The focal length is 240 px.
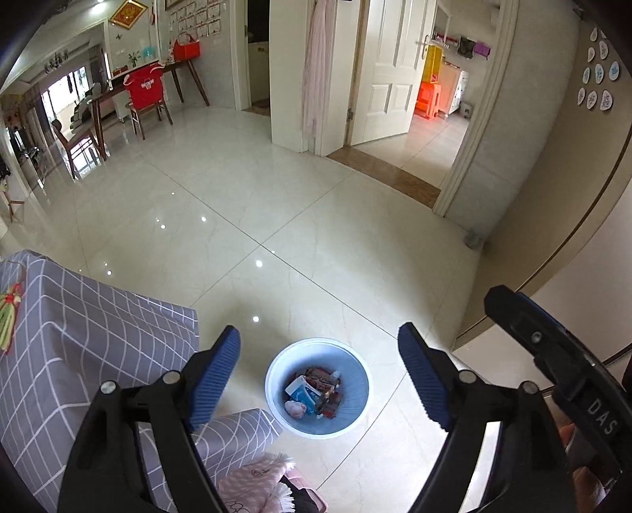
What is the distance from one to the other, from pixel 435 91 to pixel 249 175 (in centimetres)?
249.1

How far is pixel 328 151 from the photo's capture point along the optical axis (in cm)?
152.4

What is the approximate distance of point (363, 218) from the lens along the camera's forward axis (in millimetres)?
1158

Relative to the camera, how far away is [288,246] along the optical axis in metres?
1.029

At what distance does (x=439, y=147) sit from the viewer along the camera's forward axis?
1827mm

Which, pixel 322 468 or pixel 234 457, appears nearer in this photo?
pixel 234 457

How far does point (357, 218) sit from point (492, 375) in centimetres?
92.8

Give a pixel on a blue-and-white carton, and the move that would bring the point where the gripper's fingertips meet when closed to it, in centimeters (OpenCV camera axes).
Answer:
(304, 390), offset (-3.9, 33.2, 50.7)

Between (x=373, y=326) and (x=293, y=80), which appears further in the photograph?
(x=293, y=80)

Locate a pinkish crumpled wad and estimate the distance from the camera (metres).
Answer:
[295, 408], 0.574 metres

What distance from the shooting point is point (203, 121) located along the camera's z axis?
6.340ft

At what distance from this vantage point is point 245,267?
0.954 metres

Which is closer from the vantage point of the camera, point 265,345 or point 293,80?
point 265,345

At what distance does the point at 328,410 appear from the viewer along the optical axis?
0.639 metres

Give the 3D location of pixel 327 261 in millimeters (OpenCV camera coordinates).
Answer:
(38, -10, 994)

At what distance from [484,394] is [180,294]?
100.6 centimetres

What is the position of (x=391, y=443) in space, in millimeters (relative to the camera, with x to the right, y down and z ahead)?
(232, 569, 591)

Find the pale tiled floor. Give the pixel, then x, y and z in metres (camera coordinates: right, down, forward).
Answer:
(276, 205), at (-0.208, -0.290, 1.180)

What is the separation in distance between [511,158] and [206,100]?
301.8 cm

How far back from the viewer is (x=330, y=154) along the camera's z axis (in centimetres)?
152.5
